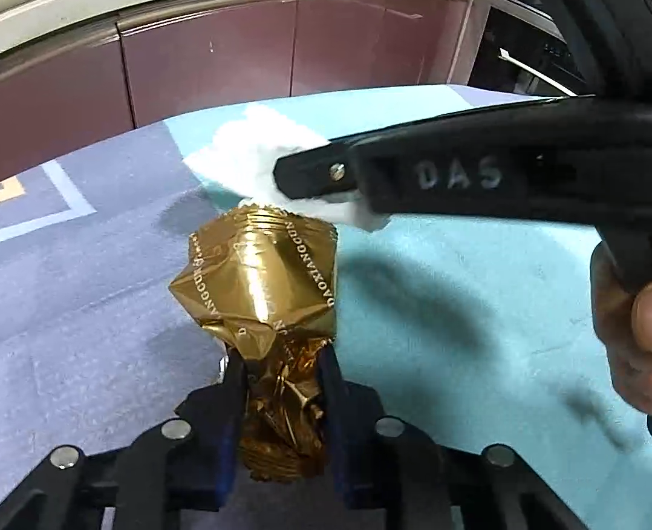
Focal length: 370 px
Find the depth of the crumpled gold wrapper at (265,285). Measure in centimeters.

Roughly 11.0 cm from the viewpoint.

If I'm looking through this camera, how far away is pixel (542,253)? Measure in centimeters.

The depth is 20.6 cm.

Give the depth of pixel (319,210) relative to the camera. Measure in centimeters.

About 13.8 cm from the camera.

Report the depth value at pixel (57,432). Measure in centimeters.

The depth is 9.9 cm.

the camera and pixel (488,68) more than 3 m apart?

Nope

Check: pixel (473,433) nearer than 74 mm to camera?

Nope

